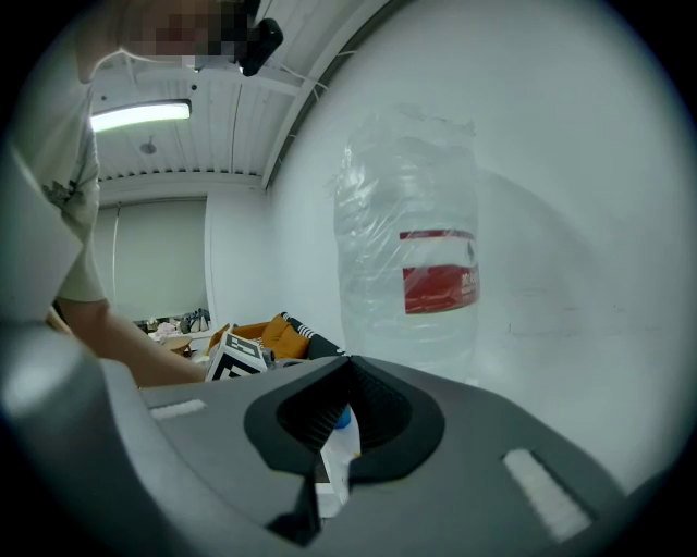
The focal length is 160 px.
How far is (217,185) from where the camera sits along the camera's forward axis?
201.9cm

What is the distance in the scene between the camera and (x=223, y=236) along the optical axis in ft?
7.014

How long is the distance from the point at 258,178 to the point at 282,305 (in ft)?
7.157

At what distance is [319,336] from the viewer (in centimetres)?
119.3

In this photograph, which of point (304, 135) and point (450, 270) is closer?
point (450, 270)

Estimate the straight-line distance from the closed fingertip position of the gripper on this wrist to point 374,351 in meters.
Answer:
0.142

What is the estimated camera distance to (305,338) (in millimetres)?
1235

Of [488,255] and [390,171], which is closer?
[390,171]

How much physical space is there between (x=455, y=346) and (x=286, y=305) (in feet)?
6.593

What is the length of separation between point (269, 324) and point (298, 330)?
705mm

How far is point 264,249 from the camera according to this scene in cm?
247.5

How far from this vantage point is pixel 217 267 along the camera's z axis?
6.846ft

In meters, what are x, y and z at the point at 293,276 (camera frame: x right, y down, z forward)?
(-0.605, 0.005, 1.648)

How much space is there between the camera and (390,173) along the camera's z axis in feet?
0.610

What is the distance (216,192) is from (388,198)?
3.134 metres

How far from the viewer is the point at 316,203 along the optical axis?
114.3cm

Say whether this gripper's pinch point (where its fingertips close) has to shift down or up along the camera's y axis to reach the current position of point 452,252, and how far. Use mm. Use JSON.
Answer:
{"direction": "up", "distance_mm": 82}

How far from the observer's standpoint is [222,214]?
2.115 metres

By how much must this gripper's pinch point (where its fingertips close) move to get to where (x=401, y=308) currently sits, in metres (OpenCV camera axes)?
(0.068, -0.013, 0.090)

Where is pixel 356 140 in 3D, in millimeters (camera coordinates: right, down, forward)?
(7, -204, 207)

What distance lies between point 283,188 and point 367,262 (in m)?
2.131

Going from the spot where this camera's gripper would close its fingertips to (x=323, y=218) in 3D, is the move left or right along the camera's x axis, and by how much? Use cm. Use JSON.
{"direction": "left", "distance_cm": 18.1}

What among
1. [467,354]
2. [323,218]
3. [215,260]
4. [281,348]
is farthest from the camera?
[215,260]

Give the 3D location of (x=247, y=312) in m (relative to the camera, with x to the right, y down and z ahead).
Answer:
(-1.635, 0.571, 2.305)

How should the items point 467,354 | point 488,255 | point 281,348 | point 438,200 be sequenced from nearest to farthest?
point 438,200 → point 467,354 → point 488,255 → point 281,348

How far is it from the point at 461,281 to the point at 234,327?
230.1 centimetres

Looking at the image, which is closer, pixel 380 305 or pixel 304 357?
pixel 380 305
